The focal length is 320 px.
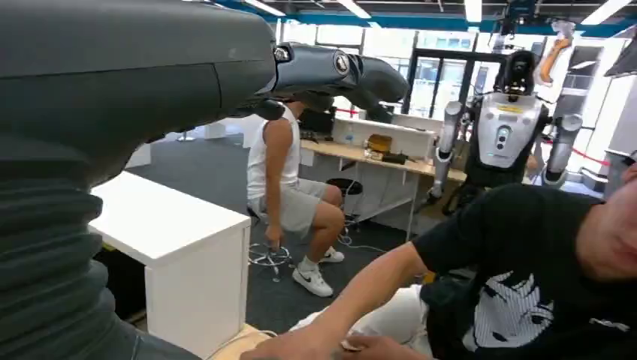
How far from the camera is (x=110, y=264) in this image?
2.054 ft

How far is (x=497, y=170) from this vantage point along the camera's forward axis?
157.1cm

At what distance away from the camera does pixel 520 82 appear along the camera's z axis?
1.482 m

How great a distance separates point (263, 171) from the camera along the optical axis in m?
1.788

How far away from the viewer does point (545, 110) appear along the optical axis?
1483 mm

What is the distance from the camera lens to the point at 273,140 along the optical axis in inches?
65.45
